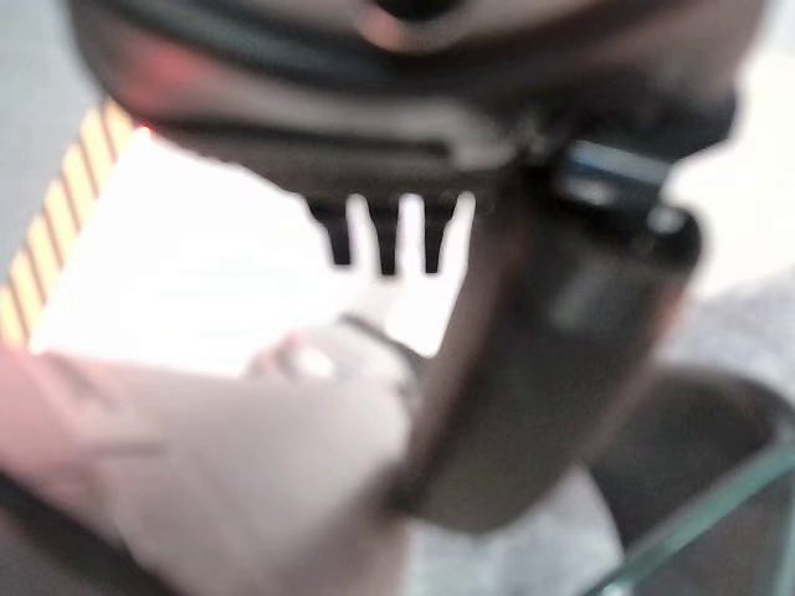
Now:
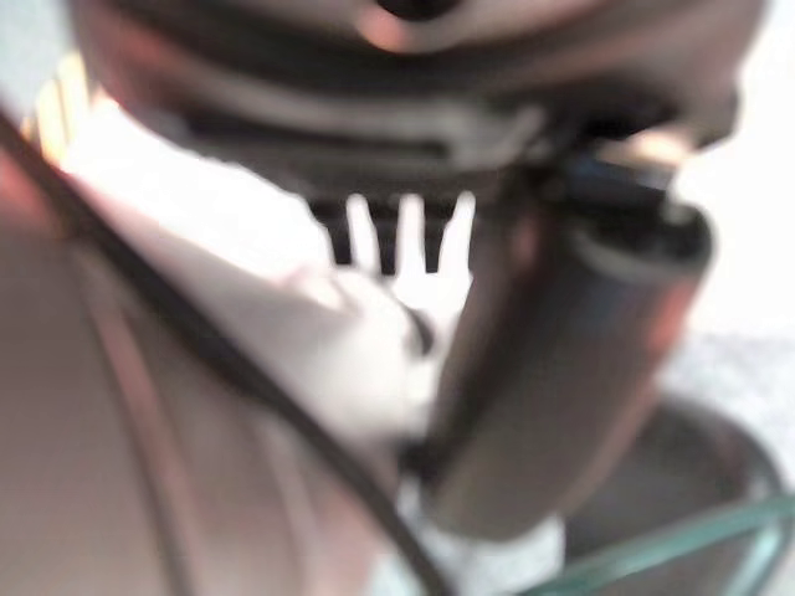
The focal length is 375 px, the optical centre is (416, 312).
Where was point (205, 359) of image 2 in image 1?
moved
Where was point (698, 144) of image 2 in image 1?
on the gripper
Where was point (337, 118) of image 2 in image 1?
on the gripper
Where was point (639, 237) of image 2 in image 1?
on the gripper
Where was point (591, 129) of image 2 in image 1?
on the gripper
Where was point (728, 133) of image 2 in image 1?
on the gripper
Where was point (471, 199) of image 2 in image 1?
on the gripper
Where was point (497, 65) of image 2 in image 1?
on the gripper
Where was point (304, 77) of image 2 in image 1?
on the gripper
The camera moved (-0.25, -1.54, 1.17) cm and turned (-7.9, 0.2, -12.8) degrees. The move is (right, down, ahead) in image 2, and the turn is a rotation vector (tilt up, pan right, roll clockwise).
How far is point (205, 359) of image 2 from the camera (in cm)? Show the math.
In image 1: it moved, so can't triangulate
Estimated depth ~ 7.6 cm
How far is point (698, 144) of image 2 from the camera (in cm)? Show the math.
In image 1: it moves with the camera, so can't triangulate
Estimated depth ~ 4.9 cm
